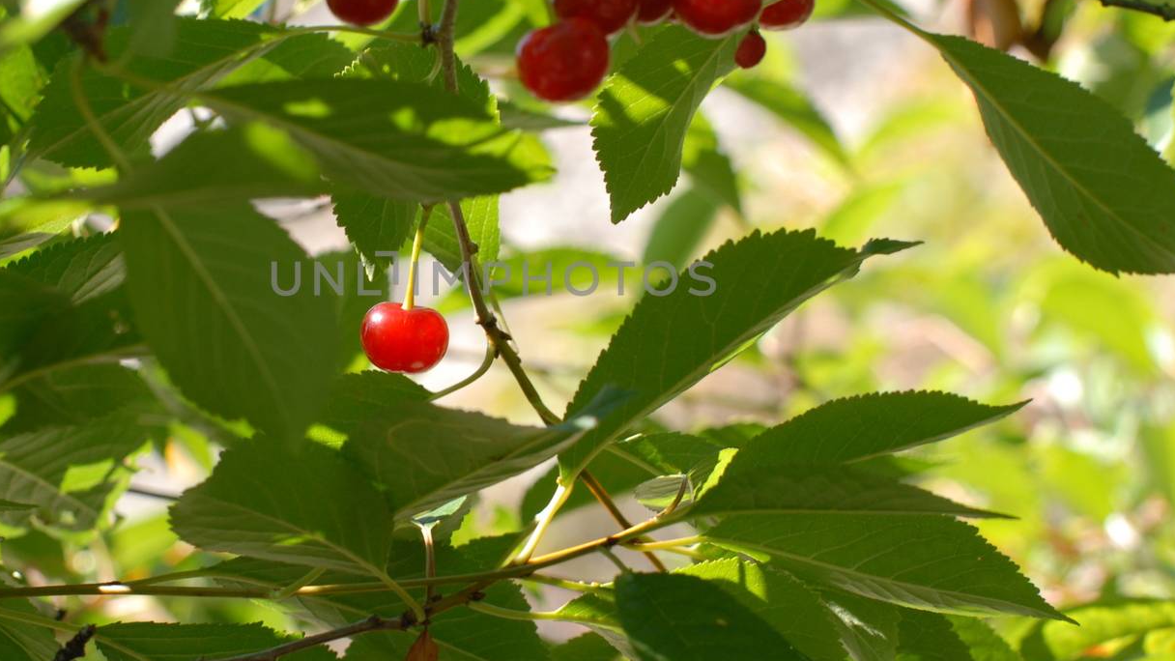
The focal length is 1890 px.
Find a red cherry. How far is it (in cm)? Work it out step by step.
Location: (563, 60)
Edge pixels: (518, 73), (606, 46)
Apparent size = sqrt((606 - 518)^2 + (73 - 46)^2) = 92 px
Physical size: about 2.0 cm
Depth = focal length * physical size / apparent size = 1890 * 2.0 / 92 = 41.1 cm
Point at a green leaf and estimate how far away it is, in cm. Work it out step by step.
Location: (892, 559)
Edge pixels: (710, 531), (1059, 617)
Apparent size = sqrt((1059 - 710)^2 + (617 - 531)^2) = 359 px
Physical size: about 7.7 cm
Depth = focal length * physical size / apparent size = 1890 * 7.7 / 359 = 40.5 cm
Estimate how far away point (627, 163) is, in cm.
46.8
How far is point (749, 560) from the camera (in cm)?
41.4
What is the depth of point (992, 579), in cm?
40.8
